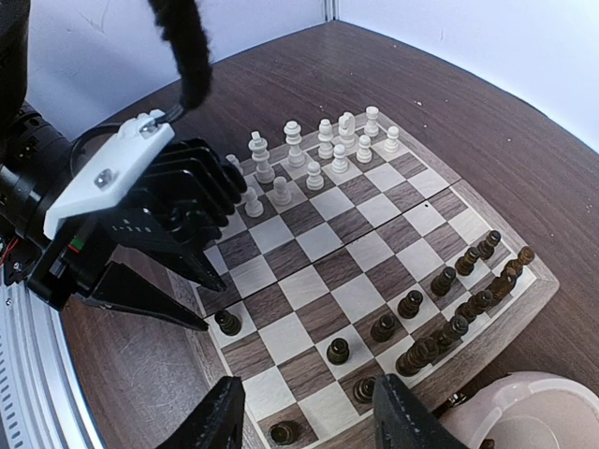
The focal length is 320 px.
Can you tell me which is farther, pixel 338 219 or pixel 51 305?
pixel 338 219

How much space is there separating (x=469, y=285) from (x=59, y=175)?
28.1cm

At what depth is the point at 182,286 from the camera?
9.67 inches

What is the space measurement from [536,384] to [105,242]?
10.47 inches

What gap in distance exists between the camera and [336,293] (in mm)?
234

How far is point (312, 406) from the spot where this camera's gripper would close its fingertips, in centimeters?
11.6

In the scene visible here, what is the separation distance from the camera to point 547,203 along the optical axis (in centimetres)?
29.5

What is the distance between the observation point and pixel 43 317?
255 millimetres

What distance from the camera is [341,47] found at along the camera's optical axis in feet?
1.794

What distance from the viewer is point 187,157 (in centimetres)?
9.2

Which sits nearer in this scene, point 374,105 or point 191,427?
point 191,427

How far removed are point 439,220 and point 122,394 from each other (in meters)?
0.317

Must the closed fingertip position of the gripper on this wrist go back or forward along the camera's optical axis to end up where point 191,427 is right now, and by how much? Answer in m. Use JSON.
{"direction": "back", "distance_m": 0.031}

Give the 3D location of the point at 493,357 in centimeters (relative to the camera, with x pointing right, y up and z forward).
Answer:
(13.9, -10.0, 19.0)

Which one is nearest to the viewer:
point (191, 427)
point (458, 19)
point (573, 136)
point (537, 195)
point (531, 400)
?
point (191, 427)

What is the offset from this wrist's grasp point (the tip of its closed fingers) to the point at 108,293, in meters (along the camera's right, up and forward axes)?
(-0.093, 0.022, 0.034)

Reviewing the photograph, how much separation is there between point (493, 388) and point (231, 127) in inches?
16.04

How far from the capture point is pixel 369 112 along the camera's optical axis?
316 millimetres

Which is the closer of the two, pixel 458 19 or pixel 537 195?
pixel 537 195

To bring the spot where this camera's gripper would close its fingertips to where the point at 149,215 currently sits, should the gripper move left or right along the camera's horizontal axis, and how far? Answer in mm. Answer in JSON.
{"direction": "left", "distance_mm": 46}

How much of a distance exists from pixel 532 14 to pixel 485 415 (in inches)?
21.43

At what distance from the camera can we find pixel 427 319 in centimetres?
21.5

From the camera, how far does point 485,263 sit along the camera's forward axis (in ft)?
0.773

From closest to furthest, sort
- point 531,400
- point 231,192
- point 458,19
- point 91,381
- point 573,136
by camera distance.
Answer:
point 231,192, point 531,400, point 91,381, point 573,136, point 458,19

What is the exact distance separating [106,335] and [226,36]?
601 mm

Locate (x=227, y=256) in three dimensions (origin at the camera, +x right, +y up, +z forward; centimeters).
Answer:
(-6.4, -2.9, 25.9)

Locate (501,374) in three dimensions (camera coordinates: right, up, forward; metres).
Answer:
(0.158, -0.123, 0.201)
